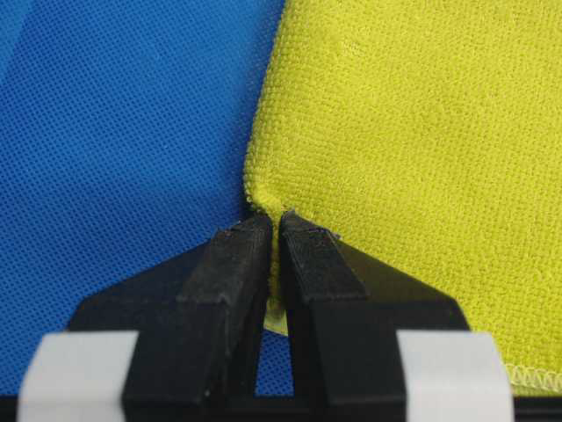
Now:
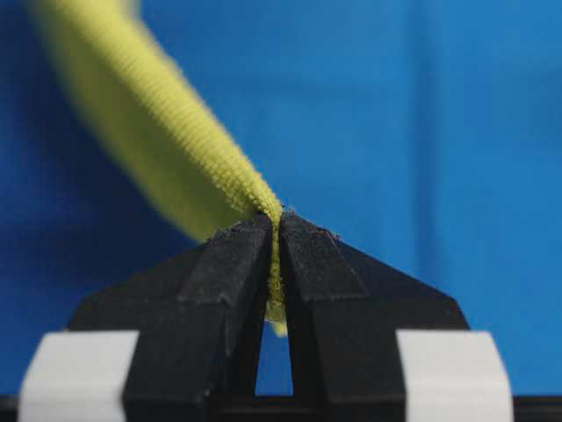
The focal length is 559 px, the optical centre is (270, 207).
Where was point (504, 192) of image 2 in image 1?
out of view
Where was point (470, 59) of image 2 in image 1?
out of view
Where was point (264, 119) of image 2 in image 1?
out of view
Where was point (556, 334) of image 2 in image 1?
out of view
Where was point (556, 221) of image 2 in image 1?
out of view
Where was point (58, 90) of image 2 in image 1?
out of view
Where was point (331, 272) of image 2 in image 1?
on the gripper
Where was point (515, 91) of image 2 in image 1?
out of view
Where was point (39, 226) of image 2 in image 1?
out of view
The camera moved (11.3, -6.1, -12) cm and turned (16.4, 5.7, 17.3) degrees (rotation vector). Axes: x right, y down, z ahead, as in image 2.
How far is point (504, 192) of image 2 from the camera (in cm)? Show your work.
In image 1: out of view, so can't triangulate
Depth by eye ≈ 29.8 cm
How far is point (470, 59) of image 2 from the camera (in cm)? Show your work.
In image 1: out of view, so can't triangulate
Depth by eye ≈ 32.1 cm
